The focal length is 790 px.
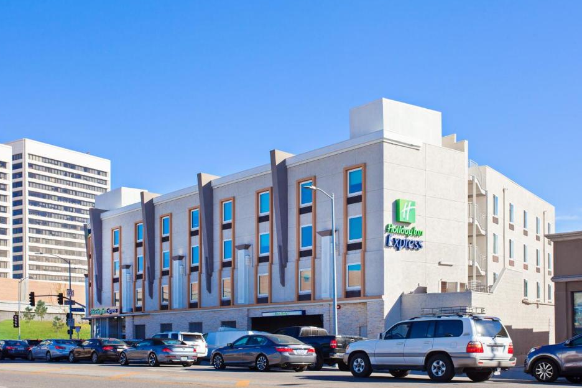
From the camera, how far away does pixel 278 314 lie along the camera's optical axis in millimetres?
50070

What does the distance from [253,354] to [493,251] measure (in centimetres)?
3062

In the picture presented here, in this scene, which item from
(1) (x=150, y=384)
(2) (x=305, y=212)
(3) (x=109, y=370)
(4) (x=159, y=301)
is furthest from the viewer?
(4) (x=159, y=301)

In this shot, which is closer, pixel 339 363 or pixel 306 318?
pixel 339 363

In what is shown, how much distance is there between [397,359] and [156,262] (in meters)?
42.7

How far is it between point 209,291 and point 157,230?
358 inches

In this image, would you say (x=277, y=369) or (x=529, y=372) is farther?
(x=277, y=369)

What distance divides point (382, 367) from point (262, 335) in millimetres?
6215

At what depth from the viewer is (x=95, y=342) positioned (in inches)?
1577

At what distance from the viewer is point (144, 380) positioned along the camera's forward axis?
23.1 metres

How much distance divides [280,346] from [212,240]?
30.4 meters

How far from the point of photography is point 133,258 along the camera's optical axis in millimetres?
66271

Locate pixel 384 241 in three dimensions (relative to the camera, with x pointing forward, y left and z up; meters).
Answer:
(43.73, -5.19, -2.64)

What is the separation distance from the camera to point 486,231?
2091 inches

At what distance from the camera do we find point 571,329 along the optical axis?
1304 inches

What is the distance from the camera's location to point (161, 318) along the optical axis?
61973 mm

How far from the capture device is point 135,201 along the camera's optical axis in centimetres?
7141

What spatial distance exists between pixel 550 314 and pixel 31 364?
28466 millimetres

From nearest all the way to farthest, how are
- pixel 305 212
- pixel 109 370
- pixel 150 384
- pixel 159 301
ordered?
pixel 150 384 < pixel 109 370 < pixel 305 212 < pixel 159 301

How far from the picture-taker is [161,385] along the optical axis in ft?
68.4

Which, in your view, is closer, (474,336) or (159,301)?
(474,336)

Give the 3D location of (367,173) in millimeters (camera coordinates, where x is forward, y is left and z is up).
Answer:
(45189, -4373, 1196)

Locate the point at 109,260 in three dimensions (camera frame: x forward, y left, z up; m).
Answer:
(69.89, 16.15, -5.88)
